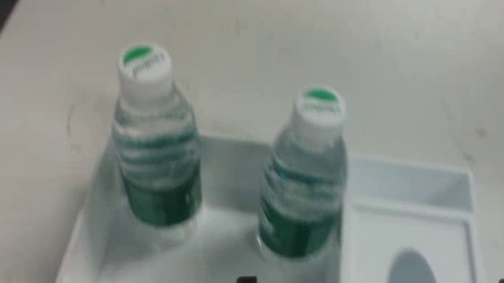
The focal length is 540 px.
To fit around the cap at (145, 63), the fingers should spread 3.0 centimeters.
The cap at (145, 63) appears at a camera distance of 31.7 centimeters.
